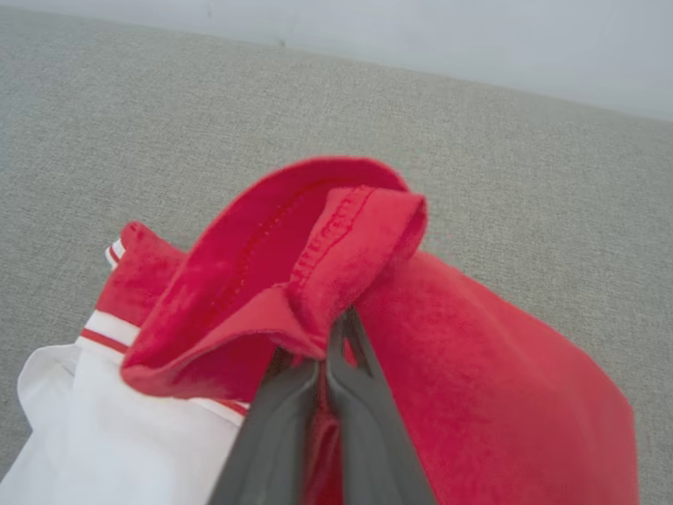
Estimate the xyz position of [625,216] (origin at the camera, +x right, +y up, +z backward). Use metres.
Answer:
(0.183, 0.023, -0.270)

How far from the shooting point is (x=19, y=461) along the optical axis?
0.543ft

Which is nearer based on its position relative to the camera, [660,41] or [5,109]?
[5,109]

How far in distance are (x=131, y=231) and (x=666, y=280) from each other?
0.947ft

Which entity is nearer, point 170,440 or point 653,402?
point 170,440

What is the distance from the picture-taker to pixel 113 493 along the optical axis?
0.484ft

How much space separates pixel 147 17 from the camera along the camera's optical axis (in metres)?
0.532

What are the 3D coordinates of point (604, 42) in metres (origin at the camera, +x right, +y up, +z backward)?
(0.284, 0.223, -0.452)

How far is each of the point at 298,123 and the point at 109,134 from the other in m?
0.120

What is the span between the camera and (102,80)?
306mm

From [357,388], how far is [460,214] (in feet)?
0.658

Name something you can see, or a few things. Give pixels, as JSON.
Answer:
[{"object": "garment", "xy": [496, 408]}]

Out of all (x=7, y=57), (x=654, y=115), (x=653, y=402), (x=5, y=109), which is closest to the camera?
(x=653, y=402)

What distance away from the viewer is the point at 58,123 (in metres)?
0.275

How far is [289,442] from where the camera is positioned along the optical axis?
6.5 centimetres

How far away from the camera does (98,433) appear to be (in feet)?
0.511

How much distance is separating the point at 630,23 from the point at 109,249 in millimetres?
520

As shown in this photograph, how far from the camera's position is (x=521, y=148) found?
30.1cm
